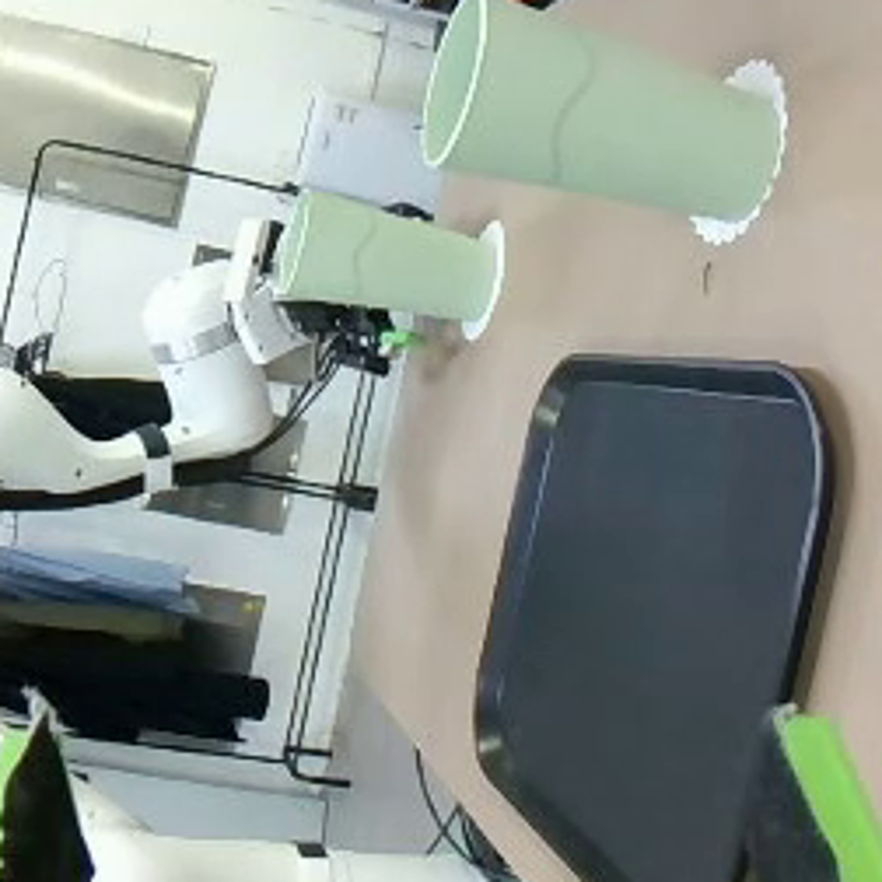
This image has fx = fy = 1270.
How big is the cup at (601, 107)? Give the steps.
Real size ≈ 17.6 cm
Opposite edges: (431, 75), (782, 141)
Size in the image = sqrt((782 - 431)^2 + (141 - 75)^2) = 357 px
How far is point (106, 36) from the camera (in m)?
4.22
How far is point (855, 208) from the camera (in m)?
0.51
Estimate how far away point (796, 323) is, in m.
0.54
